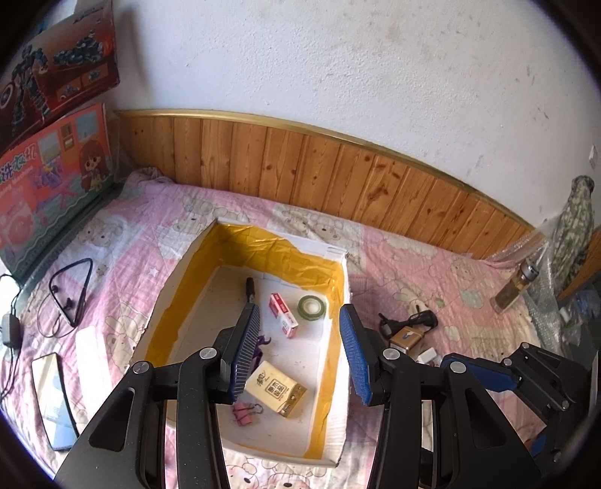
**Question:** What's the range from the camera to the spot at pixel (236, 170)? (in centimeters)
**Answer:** about 58 centimeters

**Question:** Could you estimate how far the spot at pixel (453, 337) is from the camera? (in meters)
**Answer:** about 0.40 meters

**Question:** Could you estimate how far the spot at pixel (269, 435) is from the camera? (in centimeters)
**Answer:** about 23 centimeters

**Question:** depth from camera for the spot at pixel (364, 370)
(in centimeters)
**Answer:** about 7 centimeters

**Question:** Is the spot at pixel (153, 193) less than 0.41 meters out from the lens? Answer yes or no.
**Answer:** no

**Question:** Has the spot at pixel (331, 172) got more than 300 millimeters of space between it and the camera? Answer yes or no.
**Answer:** yes

